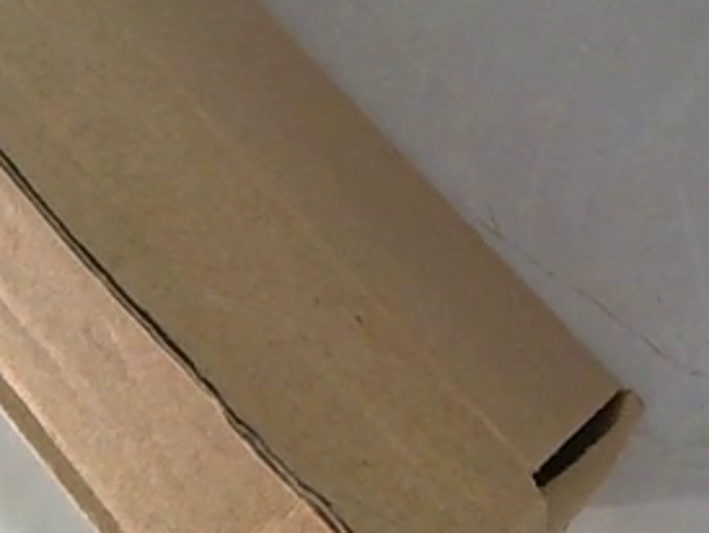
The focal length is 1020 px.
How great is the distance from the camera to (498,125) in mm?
260

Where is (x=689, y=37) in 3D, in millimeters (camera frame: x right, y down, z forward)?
(84, -57, 249)

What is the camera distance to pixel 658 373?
0.241 metres

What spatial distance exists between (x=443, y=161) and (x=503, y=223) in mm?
23

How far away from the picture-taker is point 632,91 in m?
0.251

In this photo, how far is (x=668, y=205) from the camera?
9.66 inches

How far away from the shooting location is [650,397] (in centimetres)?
24.1

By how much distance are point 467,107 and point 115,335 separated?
18.3 centimetres

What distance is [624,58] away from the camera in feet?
0.829

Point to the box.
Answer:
(122,203)

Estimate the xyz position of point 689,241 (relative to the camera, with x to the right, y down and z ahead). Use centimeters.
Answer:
(8.2, -0.6, 24.3)

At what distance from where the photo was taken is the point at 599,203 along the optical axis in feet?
0.820

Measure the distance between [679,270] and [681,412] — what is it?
1.37 inches

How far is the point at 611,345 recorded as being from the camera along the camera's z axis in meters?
0.245
